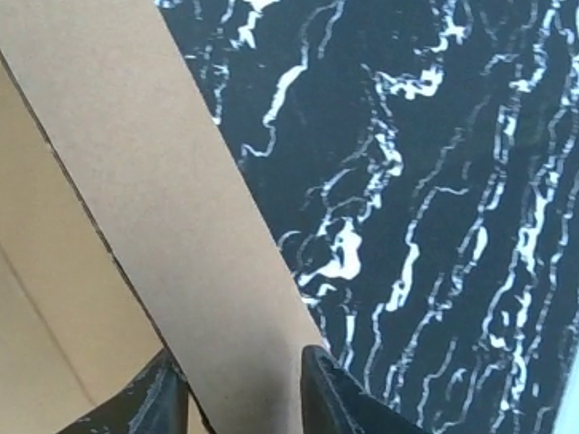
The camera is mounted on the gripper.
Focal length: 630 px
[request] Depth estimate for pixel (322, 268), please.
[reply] ~39.8 centimeters.
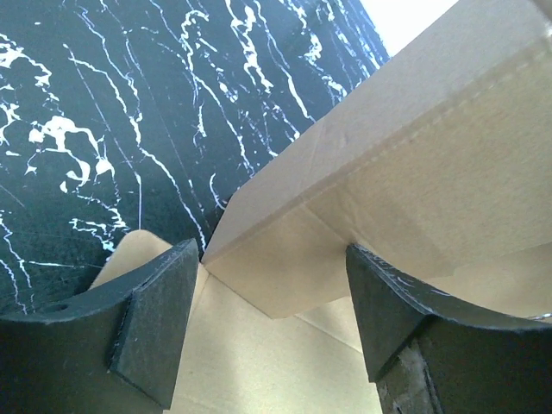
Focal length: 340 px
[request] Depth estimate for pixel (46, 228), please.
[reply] ~15.8 centimeters.
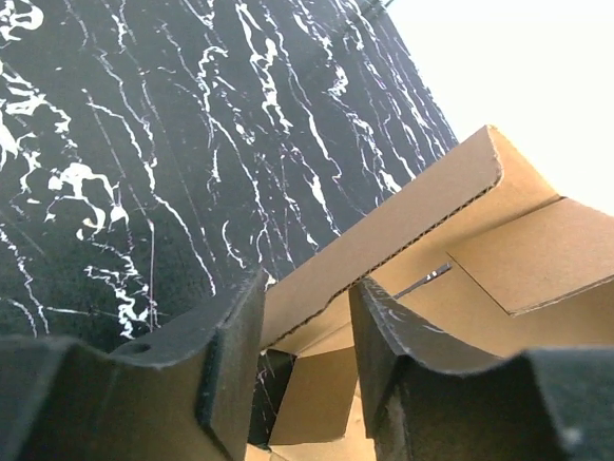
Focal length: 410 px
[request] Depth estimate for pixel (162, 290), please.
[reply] ~23.1 centimeters.
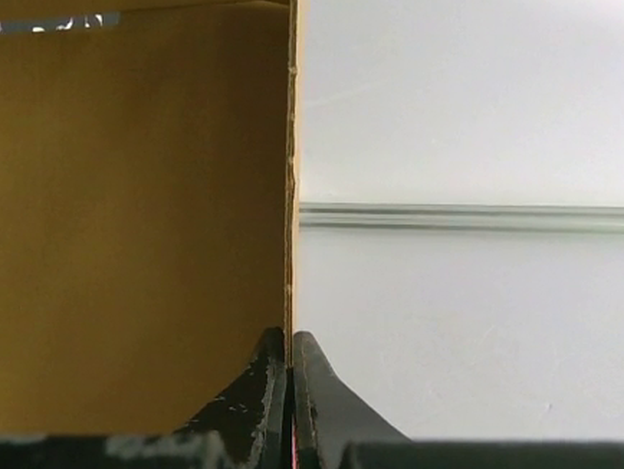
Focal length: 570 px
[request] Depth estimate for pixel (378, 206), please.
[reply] ~79.8 centimeters.
